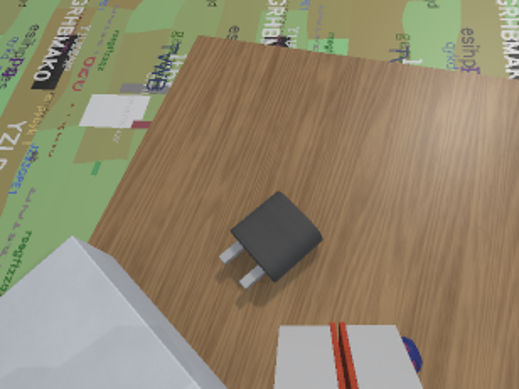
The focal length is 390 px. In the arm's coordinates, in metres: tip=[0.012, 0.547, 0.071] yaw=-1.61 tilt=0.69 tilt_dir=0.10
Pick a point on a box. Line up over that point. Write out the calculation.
Box: pixel (91, 383)
Spot straight below the gripper: (342, 370)
Offset right in the picture ≈ -0.125 m
Offset up in the picture ≈ -0.005 m
Picture right, in the arm's axes = (cos(yaw), sin(yaw)) = (cos(-1.61), sin(-1.61)) = (-0.039, -0.999)
Picture up, in the arm's axes = (-sin(yaw), cos(yaw)) = (0.999, -0.039)
Move = offset right · picture right + offset up · picture up = -0.125 · (-0.039, -0.999) + (-0.005) · (0.999, -0.039) = (0.000, 0.125) m
New position = tip + move = (0.012, 0.547) + (0.000, 0.125) = (0.012, 0.672) m
Distance to move = √(0.000² + 0.125²) = 0.125 m
Lined up before moving (within 0.02 m)? 0.125 ≥ 0.02, so no
